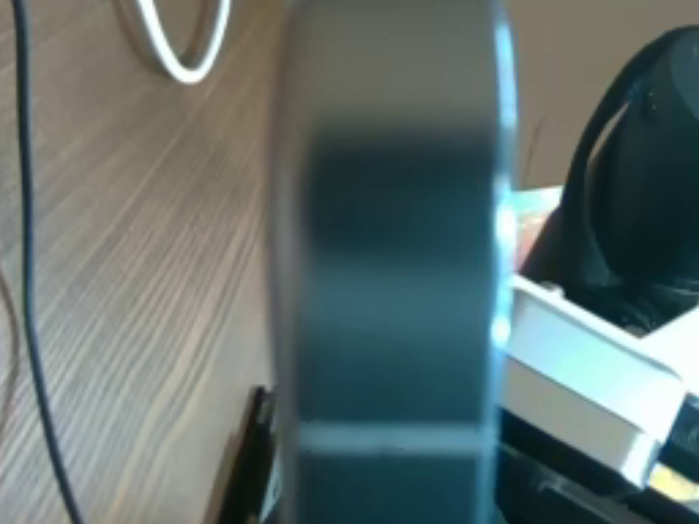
<question>Check: point 146,167 nearer than 600 mm to camera?
a) Yes b) No</question>
<answer>a)</answer>
<question>Find the depth of point 615,34.
a) 381 mm b) 577 mm c) 251 mm d) 875 mm</question>
<answer>d)</answer>
<question>please estimate depth for point 694,58
a) 387 mm b) 660 mm c) 227 mm</question>
<answer>c)</answer>
<question>Calculate the distance from point 694,58 to point 697,105.
a) 39 mm b) 18 mm</question>
<answer>b)</answer>
<question>I want to know how far point 577,225 is from the camera.
a) 956 mm b) 267 mm c) 505 mm</question>
<answer>b)</answer>
